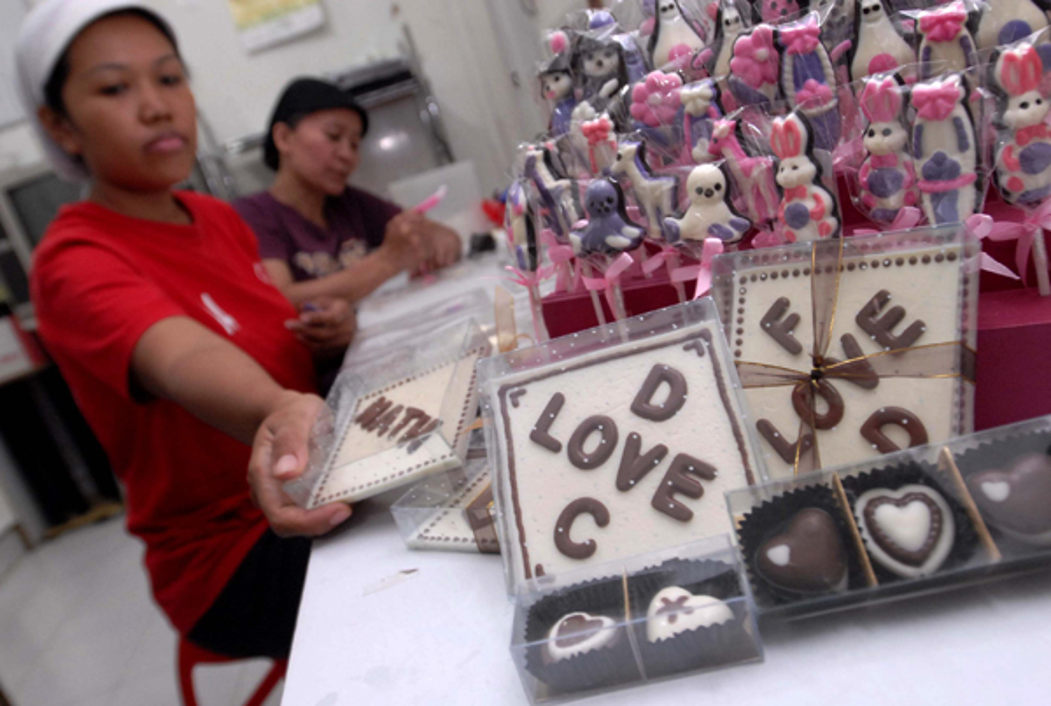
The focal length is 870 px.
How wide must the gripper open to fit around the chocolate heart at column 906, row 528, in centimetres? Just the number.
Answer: 4.2
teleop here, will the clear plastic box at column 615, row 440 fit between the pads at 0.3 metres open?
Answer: Yes.
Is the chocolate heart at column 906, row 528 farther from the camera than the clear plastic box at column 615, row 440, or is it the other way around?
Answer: clear plastic box
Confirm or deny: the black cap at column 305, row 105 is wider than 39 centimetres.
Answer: No.
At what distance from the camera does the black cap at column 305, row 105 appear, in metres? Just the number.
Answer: 1.597
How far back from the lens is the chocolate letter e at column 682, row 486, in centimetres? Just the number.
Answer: 47.7
